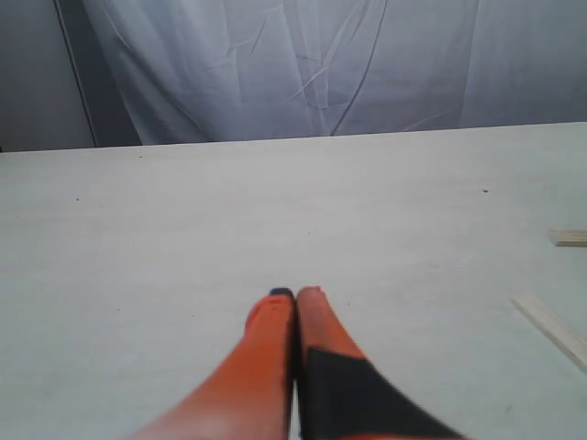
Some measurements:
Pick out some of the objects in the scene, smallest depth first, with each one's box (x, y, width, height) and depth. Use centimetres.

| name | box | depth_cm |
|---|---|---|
| wooden stick | [512, 294, 75, 79] | 35.0 |
| wooden stick | [552, 230, 35, 18] | 44.8 |
| gray curtain | [85, 0, 502, 144] | 80.2 |

